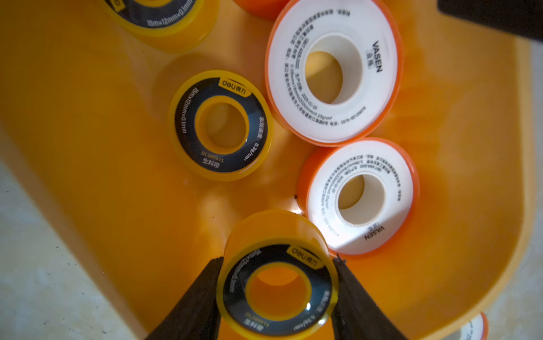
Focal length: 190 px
side shift to align with the black-faced yellow tape spool at [213, 87] ... Left 3 cm
approach-axis distance from the fingertips to the black-faced yellow tape spool at [213, 87] ... 4 cm
gripper-frame vertical shift to the black-faced yellow tape spool at [213, 87] ... Up 8 cm
